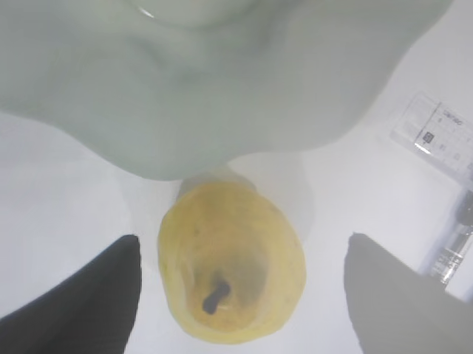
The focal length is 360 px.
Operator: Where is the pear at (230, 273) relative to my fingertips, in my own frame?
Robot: The fingertips need to go 0 cm left, 1 cm down and 0 cm forward.
